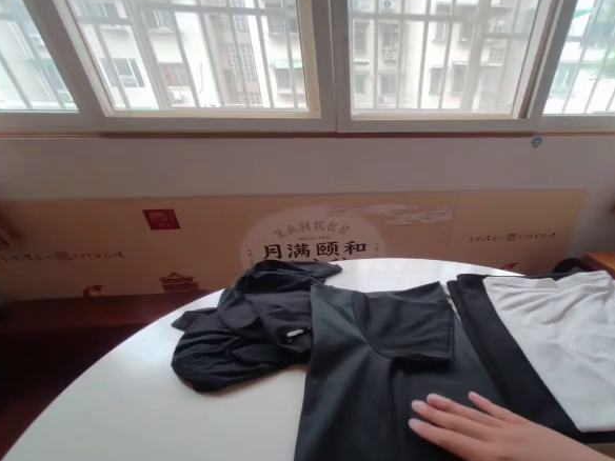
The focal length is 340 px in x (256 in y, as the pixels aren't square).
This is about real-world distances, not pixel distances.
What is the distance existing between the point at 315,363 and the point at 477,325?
0.761 ft

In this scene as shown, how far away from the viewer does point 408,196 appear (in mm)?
1333

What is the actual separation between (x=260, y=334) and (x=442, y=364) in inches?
9.42

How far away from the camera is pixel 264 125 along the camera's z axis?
1253 mm

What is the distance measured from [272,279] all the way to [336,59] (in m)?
0.999

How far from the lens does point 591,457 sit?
178mm

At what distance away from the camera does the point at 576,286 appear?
0.443 meters

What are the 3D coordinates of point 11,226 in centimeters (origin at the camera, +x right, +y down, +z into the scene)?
(-98.0, 0.2, 135.3)

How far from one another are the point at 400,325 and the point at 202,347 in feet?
0.877

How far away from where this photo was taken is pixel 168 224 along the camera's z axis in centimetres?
140.1

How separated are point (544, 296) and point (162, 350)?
55.3 centimetres

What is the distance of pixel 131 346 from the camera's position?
0.487 metres

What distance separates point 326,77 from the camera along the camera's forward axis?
3.895 ft

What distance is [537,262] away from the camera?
4.767 ft

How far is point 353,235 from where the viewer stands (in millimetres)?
1389

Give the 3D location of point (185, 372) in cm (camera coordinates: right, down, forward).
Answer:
(-14.5, 22.8, 40.6)

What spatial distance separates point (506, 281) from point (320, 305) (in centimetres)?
30.5

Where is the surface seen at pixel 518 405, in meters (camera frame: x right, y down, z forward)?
(0.212, 0.236, 0.281)
